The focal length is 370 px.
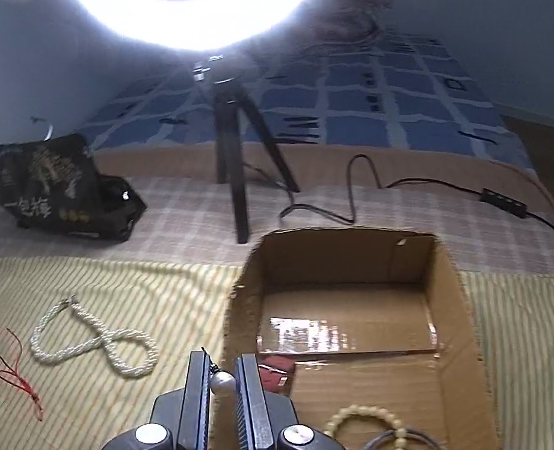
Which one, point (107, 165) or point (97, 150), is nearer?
point (107, 165)

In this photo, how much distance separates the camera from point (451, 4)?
47.45 inches

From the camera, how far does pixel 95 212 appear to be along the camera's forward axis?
0.396m

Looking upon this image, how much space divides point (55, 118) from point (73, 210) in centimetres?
50.5

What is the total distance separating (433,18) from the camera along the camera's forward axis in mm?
1265

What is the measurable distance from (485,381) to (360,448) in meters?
0.100

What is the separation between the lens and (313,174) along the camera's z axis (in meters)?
0.506

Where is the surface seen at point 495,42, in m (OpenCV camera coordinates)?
(0.970, -0.800, 1.256)

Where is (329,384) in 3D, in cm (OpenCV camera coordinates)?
(4.5, 12.3, 27.0)

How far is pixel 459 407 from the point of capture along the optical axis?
0.734ft

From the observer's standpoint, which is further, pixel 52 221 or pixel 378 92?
pixel 378 92

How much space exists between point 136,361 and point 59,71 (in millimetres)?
785

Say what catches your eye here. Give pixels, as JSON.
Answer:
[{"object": "pearl strand", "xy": [224, 382]}]

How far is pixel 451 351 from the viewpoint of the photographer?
0.257 m

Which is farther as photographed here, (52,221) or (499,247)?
(52,221)

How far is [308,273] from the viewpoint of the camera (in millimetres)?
339

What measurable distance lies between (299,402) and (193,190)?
32.8 cm

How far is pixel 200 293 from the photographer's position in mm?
352
